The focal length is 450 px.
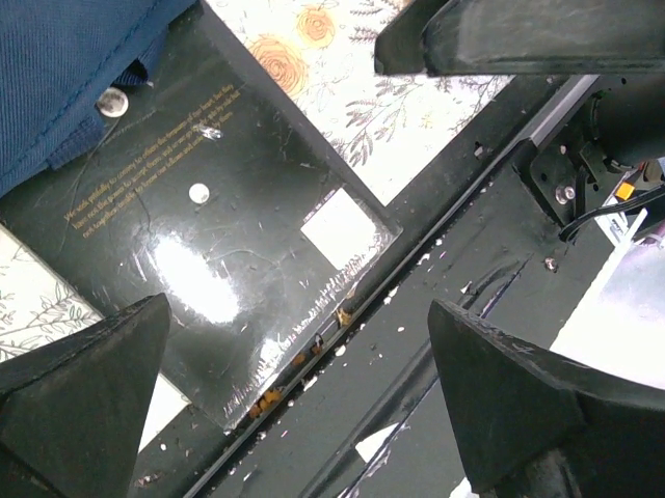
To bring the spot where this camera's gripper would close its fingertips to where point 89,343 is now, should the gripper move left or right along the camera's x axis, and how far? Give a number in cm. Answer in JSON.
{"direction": "left", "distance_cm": 4.2}

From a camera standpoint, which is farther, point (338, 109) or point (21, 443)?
point (338, 109)

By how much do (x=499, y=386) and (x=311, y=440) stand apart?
176 millimetres

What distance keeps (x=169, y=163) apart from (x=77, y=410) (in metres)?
0.150

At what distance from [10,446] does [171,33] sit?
21.2 centimetres

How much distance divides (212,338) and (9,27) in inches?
5.73

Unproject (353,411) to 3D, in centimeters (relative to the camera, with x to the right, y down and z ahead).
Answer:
(1.2, 9.5, 26.1)

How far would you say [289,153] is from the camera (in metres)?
0.243

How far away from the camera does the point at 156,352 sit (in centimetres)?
13.5

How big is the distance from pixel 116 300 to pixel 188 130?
9.0 centimetres

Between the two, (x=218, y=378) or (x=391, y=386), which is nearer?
(x=218, y=378)

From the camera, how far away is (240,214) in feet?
0.742

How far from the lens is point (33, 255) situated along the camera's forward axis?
19.4cm

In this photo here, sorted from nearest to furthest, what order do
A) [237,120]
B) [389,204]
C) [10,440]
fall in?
[10,440] → [237,120] → [389,204]

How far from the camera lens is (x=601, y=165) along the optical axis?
0.366 metres

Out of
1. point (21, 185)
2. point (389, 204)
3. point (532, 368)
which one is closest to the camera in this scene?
point (532, 368)

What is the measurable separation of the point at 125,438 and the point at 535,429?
0.315 feet

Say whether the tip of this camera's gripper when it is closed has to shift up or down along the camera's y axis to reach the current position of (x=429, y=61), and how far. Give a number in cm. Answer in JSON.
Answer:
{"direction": "up", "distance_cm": 6.9}

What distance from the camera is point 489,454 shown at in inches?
4.00

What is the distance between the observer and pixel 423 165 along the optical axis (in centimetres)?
30.7

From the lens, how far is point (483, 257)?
31.7cm

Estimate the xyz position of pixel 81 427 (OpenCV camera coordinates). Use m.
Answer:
(-0.053, 0.038, 0.089)

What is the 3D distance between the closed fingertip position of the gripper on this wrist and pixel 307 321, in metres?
0.089

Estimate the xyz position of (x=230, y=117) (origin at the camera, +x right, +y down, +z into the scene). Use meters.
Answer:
(-0.054, -0.069, 0.230)

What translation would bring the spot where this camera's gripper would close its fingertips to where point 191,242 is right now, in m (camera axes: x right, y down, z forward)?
(-0.056, -0.024, 0.066)

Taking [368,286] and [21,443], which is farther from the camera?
[368,286]

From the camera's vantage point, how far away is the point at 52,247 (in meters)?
0.188
